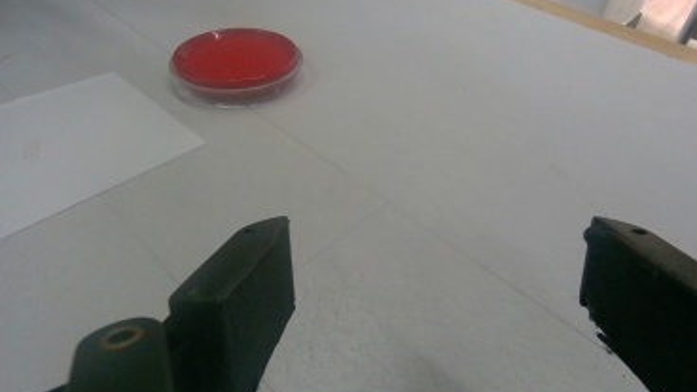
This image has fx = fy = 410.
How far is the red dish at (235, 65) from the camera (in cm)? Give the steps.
Real size: about 7.4 cm
Edge pixels: (171, 65), (298, 65)
Size in the image = 298 - 171 = 127 px
Depth = focal length * real size / size in the image = 410 * 7.4 / 127 = 23.9 cm
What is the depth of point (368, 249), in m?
0.177
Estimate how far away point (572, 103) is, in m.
0.274
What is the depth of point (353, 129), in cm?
23.6
